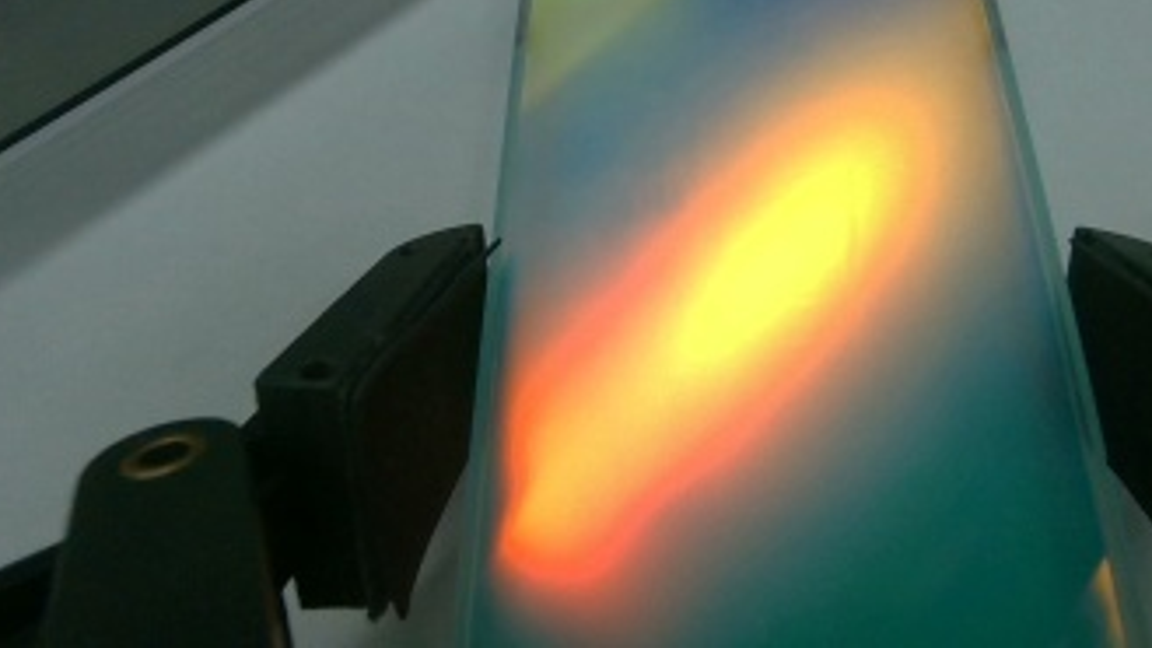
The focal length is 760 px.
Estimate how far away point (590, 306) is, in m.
0.087
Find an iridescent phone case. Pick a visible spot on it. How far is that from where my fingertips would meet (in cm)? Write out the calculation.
Where the fingertips would meet: at (765, 271), depth ≈ 11.2 cm
Iridescent phone case: at (782, 450), depth ≈ 8.0 cm
Ahead = object depth − fingertip depth = 8.0 − 11.2 = -3.2 cm
Right of the fingertips ≈ -0.1 cm
Down from the fingertips ≈ 1.7 cm
Total distance = √(ahead² + right² + down²) = √((-3.2)² + (-0.1)² + 1.7²) = 3.6 cm
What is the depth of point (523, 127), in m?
0.098
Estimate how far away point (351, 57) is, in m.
0.127
